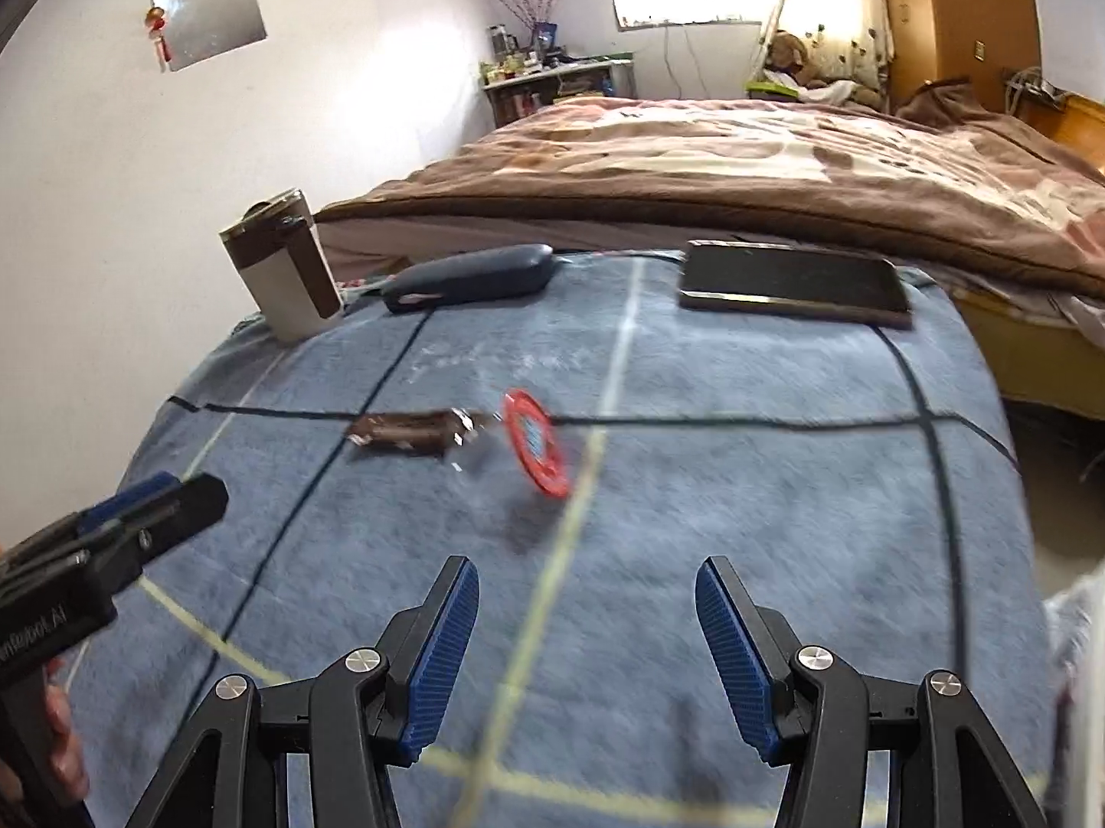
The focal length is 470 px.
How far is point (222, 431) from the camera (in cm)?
29.5
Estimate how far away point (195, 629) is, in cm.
17.6
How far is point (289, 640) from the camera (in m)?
0.17
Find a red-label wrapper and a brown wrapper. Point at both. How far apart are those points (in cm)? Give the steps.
Red-label wrapper: at (534, 454), depth ≈ 18.6 cm
Brown wrapper: at (410, 431), depth ≈ 23.4 cm
Offset across the image ≈ 7.1 cm
Depth offset = 23.4 - 18.6 = 4.8 cm
Total distance = sqrt(offset across the image^2 + depth offset^2) = sqrt(7.1^2 + 4.8^2) = 8.6 cm
